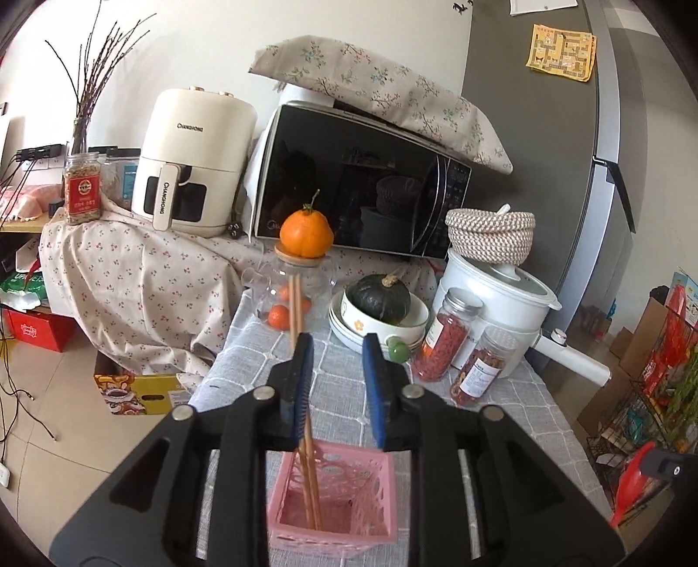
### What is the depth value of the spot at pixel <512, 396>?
36.6 centimeters from the camera.

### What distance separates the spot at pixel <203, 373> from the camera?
It's 47.8 centimeters away.

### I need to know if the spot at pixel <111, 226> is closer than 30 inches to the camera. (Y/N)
Y

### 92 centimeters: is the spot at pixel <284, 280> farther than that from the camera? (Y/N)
N

